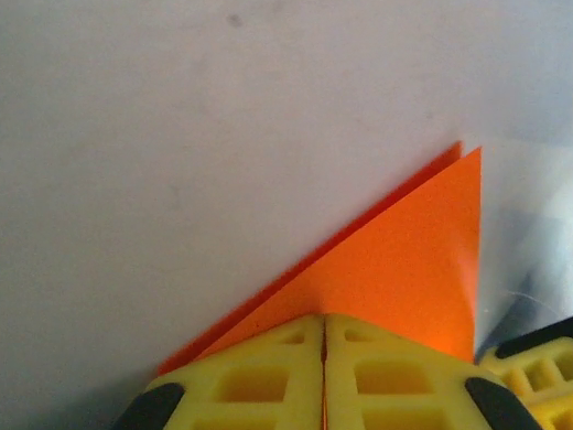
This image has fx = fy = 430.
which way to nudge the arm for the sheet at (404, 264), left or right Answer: Right
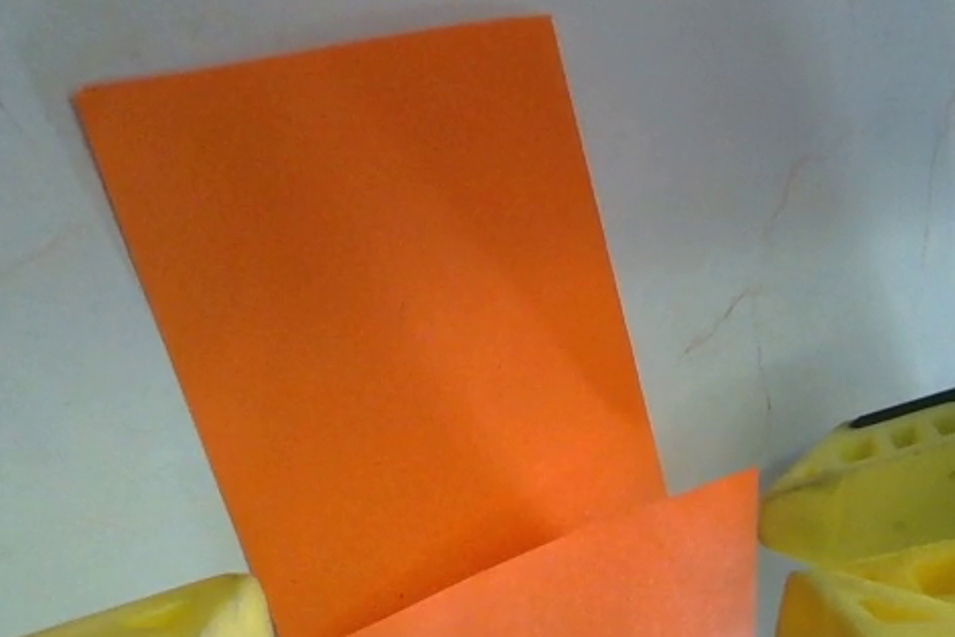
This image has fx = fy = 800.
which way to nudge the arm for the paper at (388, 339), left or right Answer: Left
